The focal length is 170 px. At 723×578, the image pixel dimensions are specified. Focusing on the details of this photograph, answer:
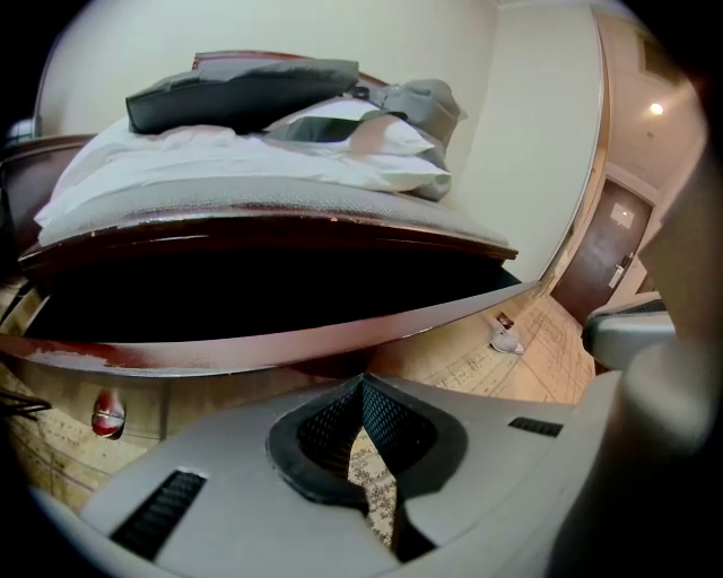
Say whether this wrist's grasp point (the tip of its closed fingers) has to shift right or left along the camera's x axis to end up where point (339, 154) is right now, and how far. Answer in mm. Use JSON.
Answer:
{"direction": "left", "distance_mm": 33}

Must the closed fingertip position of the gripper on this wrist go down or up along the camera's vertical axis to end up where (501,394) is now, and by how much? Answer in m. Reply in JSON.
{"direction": "down", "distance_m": 0.365}

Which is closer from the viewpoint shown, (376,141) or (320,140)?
(320,140)

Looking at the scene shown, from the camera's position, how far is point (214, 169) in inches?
5.47

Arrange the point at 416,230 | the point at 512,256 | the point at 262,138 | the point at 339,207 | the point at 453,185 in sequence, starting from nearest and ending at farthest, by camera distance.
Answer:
the point at 339,207 → the point at 416,230 → the point at 262,138 → the point at 512,256 → the point at 453,185

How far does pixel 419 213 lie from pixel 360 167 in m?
0.113

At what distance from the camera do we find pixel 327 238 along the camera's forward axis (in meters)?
0.139

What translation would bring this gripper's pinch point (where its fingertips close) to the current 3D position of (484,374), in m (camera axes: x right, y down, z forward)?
(0.502, 0.303, 0.433)

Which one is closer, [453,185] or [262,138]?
[262,138]

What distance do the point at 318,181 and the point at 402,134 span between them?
0.173m

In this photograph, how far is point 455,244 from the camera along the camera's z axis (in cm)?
21.6

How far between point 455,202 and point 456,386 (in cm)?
101.9

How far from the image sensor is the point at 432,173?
0.763 ft

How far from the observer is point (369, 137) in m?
0.215

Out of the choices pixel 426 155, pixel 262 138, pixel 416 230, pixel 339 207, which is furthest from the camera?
pixel 426 155

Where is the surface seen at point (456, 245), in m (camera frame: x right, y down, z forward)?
(0.143, -0.056, 0.219)

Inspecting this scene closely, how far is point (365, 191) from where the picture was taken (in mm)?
219

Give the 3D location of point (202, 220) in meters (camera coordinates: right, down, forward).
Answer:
(-0.108, -0.046, 0.092)

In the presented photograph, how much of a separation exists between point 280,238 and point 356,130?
224mm

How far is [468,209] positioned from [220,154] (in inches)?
44.78

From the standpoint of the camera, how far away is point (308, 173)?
7.61 inches

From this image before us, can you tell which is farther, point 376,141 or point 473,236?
point 473,236

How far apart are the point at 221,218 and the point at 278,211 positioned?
0.042 m

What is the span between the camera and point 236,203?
0.358ft

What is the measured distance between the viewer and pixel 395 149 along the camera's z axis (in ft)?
0.759

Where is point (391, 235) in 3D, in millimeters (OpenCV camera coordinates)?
(35, -50, 165)

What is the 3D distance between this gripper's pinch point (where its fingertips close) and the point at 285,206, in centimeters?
13.5
